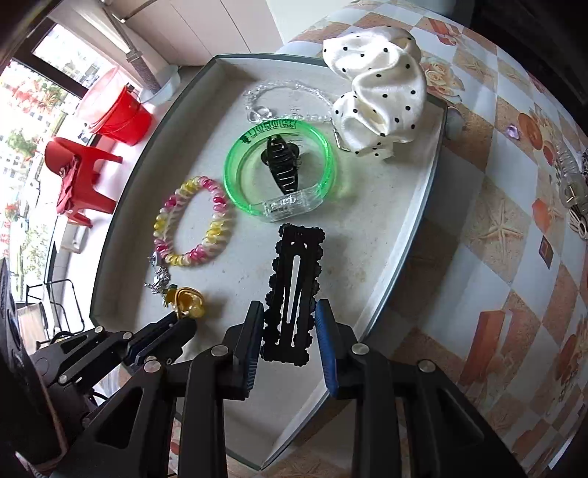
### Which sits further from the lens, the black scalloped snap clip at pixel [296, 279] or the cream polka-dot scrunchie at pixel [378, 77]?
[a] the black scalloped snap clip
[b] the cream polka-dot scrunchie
[a] the black scalloped snap clip

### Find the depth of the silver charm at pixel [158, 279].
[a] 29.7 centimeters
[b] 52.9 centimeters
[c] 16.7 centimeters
[c] 16.7 centimeters

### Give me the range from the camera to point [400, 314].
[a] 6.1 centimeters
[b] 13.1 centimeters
[b] 13.1 centimeters

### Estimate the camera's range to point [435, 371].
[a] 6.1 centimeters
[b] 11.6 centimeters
[a] 6.1 centimeters

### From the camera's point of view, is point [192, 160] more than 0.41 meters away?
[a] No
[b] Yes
[a] No

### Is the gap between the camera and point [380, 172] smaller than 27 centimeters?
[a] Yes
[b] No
[a] Yes

